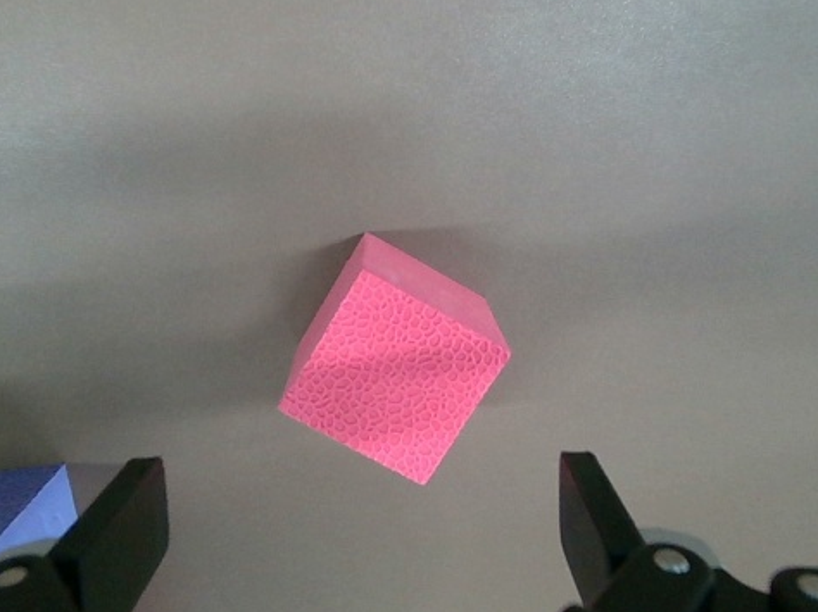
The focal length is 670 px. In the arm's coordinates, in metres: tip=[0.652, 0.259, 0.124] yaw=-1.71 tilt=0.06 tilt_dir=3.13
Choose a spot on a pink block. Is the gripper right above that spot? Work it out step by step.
Pink block: pixel (401, 350)
Spot straight below the gripper: (372, 362)
Offset right in the picture ≈ 0.009 m
Offset up in the picture ≈ 0.004 m
Picture right, in the arm's axes = (cos(yaw), sin(yaw)) = (cos(-1.71), sin(-1.71)) = (-0.139, -0.990)
Picture up, in the arm's axes = (-sin(yaw), cos(yaw)) = (0.990, -0.139)
Move = offset right × picture right + offset up × picture up = 0.009 × (-0.139, -0.990) + 0.004 × (0.990, -0.139) = (0.003, -0.009) m
Goal = tip + move = (0.652, 0.259) + (0.003, -0.009) = (0.655, 0.250) m
Length of the move = √(0.003² + (-0.009)²) = 0.009 m
Lined up (within 0.02 m)? 0.009 < 0.02, so yes
